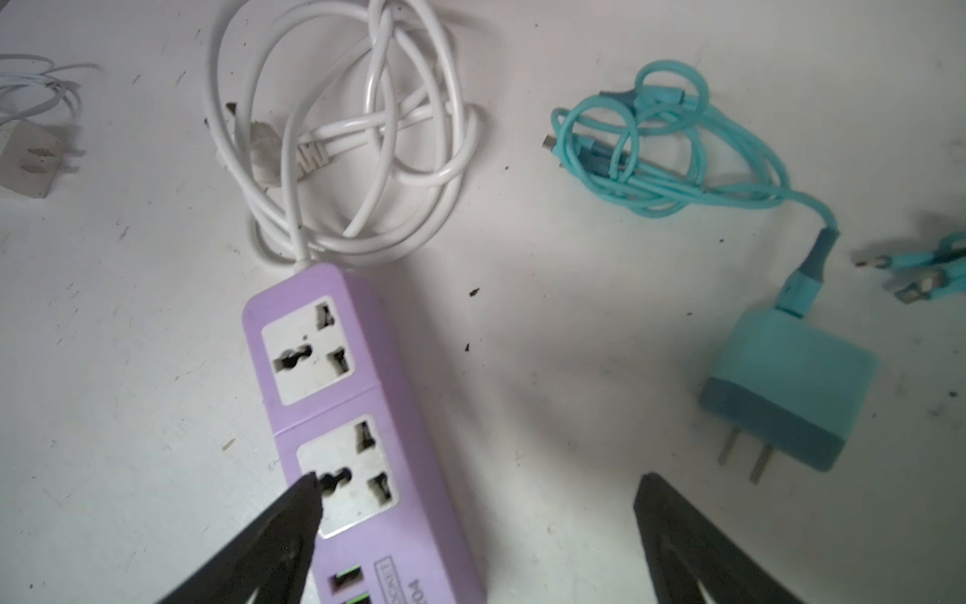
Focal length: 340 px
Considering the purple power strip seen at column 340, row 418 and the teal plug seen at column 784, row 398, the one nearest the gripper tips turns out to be the purple power strip.
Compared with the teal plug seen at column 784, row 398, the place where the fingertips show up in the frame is lower.
